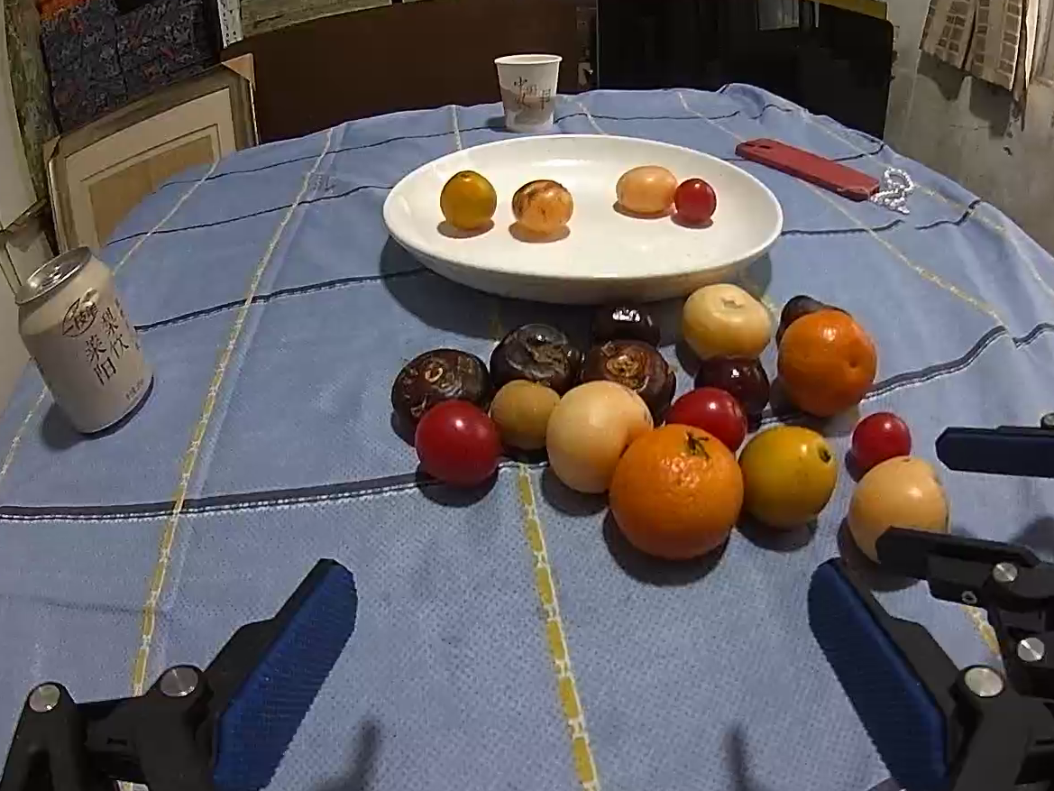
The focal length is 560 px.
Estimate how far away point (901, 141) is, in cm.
149.2
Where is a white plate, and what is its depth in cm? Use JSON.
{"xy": [611, 254], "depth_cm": 32.9}
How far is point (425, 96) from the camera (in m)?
1.17
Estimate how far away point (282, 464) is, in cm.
21.5
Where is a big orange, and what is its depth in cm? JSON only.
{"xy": [676, 494], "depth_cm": 16.8}
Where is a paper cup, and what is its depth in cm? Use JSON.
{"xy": [526, 75], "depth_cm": 50.3}
